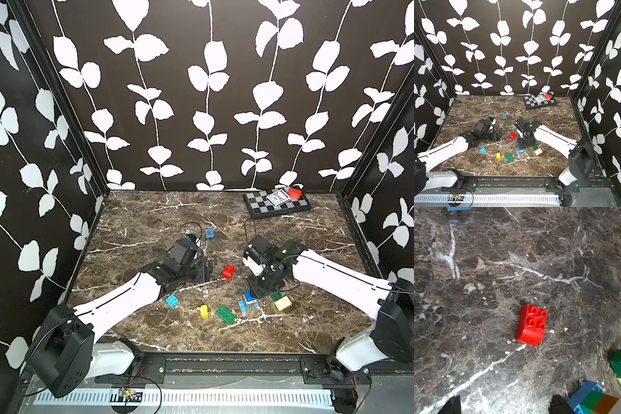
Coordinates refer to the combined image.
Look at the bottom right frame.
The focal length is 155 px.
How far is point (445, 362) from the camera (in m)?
0.18
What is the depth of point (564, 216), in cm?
28.8
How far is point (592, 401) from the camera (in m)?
0.21
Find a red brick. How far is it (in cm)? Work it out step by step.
Location: (531, 324)
Edge pixels: (528, 344), (535, 306)
Size in pixels = sqrt((535 - 528)^2 + (344 - 306)^2) = 39 px
Physical size: about 4.9 cm
Depth = focal length * physical size / size in pixels = 155 * 4.9 / 39 = 19.5 cm
